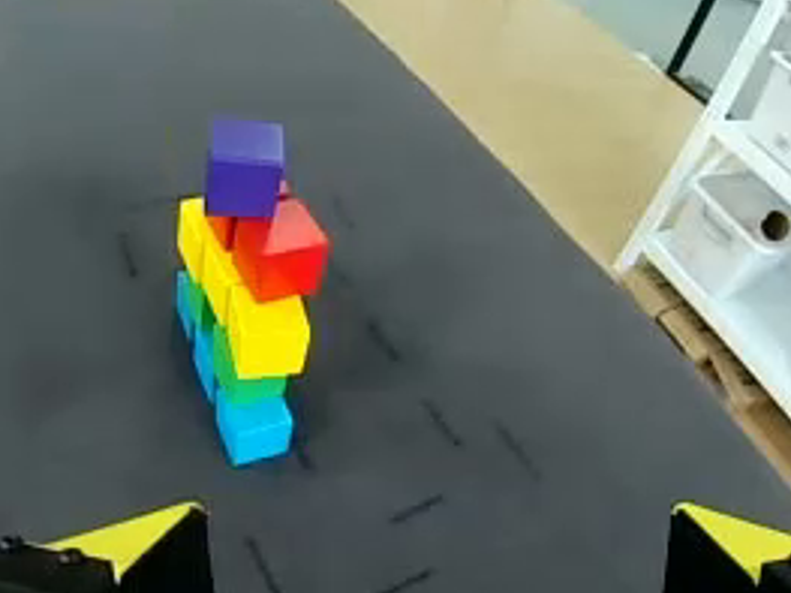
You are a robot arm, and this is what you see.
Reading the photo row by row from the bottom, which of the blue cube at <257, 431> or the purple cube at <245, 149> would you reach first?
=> the blue cube
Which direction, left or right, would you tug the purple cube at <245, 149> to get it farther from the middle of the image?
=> left
